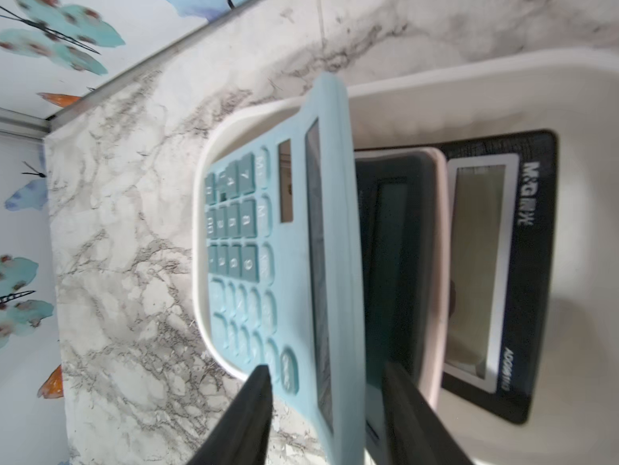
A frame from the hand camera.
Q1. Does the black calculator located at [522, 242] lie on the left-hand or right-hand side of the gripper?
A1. right

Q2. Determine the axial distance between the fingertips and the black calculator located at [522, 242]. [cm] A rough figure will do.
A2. 5

